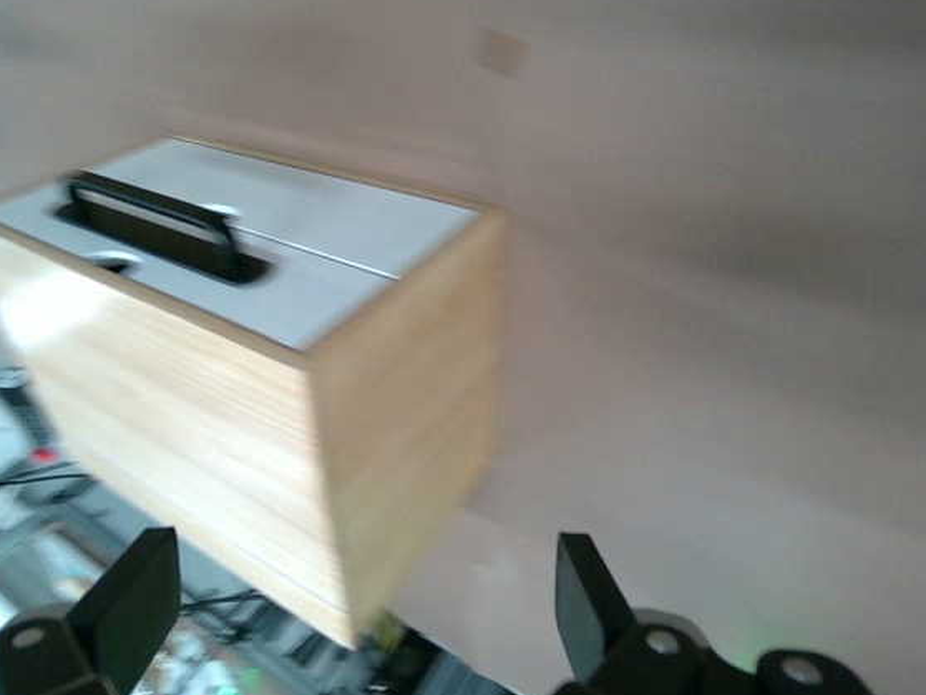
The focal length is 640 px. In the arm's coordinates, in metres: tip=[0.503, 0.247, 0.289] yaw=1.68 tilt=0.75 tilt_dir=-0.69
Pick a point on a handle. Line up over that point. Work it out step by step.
Handle: pixel (191, 234)
Where the gripper would land: (673, 169)
Gap right in the picture ≈ -0.245 m
Gap up in the picture ≈ -0.046 m
Picture right, in the arm's axes = (cos(yaw), sin(yaw)) = (cos(1.68), sin(1.68)) = (-0.109, 0.994)
Picture up, in the arm's axes = (-sin(yaw), cos(yaw)) = (-0.994, -0.109)
Move = gap right × picture right + gap up × picture up = -0.245 × (-0.109, 0.994) + (-0.046) × (-0.994, -0.109) = (0.072, -0.239) m
New position = tip + move = (0.503, 0.247) + (0.072, -0.239) = (0.575, 0.008) m
Distance to move = √(0.072² + (-0.239)²) = 0.250 m
Lined up to begin with (within 0.02 m)? 0.250 ≥ 0.02, so no
